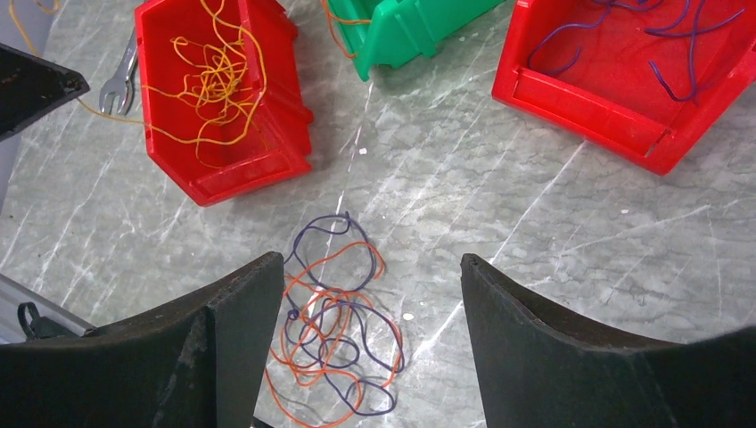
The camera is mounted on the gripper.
**If the photo were flipped vertically, which side would the large red bin at (240, 167) be on, left or right? Format: JSON**
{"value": "left"}

**Which side edge of the image is the large red bin at (240, 167) close to, right or left? Format: JSON**
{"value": "left"}

